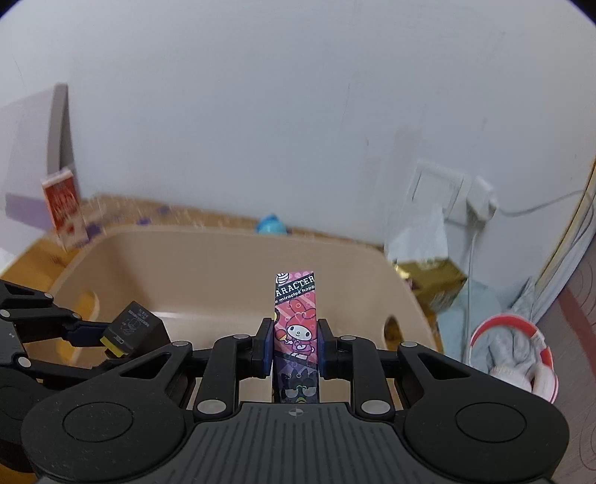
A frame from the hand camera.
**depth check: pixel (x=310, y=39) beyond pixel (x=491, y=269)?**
no

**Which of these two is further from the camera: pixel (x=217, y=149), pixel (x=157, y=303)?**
pixel (x=217, y=149)

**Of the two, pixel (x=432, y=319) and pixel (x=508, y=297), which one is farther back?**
pixel (x=508, y=297)

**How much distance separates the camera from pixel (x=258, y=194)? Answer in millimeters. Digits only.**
487

